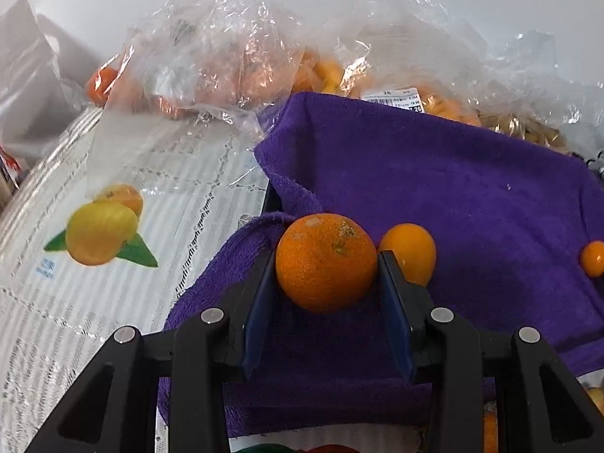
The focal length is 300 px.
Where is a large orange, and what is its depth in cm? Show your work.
Location: (326, 258)
Edges: (275, 262), (376, 262)
Size in pixels = 376 - 275 = 101 px
Actual size ≈ 3.5 cm
Distance = focal length * actual size / size in pixels = 300 * 3.5 / 101 = 10.4 cm
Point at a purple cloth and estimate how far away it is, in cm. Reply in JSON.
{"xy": [511, 212], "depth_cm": 21.7}
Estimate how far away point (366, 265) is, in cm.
10.0
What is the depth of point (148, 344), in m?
0.064
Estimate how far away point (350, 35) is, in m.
0.261
